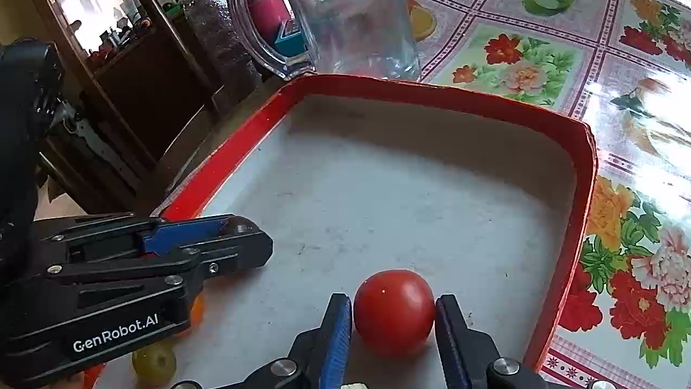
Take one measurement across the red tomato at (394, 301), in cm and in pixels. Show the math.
Actual span ≈ 3.2 cm
Opposite edges: (394, 270), (394, 356)
Span in the image = 356 - 270 = 86 px
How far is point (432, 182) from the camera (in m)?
0.178
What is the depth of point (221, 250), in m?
0.141
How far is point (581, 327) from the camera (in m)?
0.119
